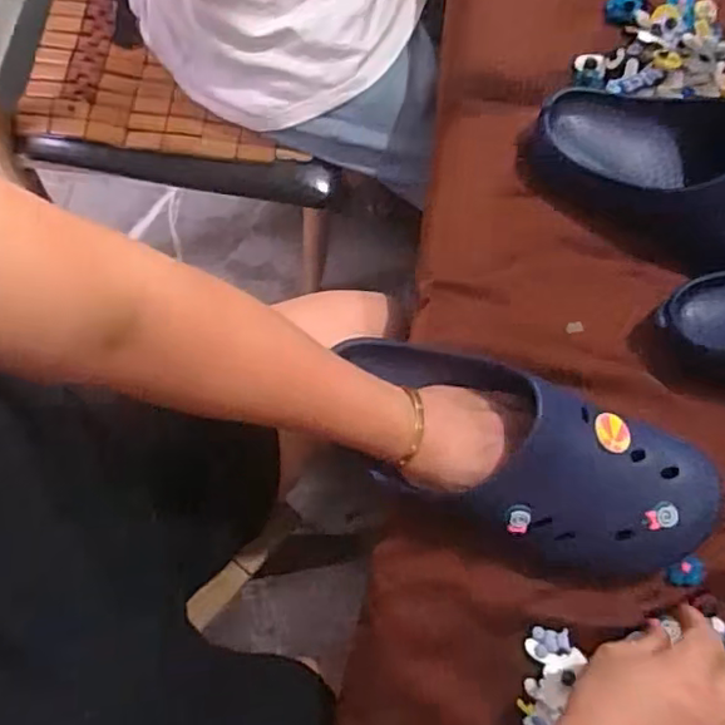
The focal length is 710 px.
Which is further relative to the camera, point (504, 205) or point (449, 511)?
point (504, 205)

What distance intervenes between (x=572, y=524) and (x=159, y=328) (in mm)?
305

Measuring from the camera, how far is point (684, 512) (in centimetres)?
49.5

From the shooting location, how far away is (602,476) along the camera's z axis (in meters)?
0.482

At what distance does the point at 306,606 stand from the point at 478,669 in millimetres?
565

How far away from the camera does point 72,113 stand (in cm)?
80.2

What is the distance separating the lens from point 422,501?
0.500 m

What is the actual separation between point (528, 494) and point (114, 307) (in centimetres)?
28.9

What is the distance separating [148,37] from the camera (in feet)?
2.552

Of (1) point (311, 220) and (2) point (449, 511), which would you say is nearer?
(2) point (449, 511)

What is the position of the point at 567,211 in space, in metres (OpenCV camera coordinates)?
(0.171, -0.126, 0.589)

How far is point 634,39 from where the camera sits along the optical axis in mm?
648

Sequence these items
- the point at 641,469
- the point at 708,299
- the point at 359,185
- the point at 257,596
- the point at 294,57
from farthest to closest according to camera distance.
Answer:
the point at 359,185
the point at 257,596
the point at 294,57
the point at 708,299
the point at 641,469

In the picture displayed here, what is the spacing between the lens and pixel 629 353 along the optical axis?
0.576 m

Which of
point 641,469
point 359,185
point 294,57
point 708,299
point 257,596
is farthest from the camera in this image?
point 359,185

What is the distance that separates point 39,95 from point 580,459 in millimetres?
721

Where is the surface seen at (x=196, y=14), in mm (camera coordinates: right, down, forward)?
(-167, -351, 694)

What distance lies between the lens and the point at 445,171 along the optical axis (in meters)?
0.611

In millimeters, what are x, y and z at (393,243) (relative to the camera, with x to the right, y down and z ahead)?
(52, -201, 1191)

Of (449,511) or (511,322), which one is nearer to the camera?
(449,511)

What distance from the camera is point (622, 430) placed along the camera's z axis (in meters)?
0.493

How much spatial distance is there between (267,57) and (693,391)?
52.4cm

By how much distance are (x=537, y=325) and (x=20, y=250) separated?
406 millimetres
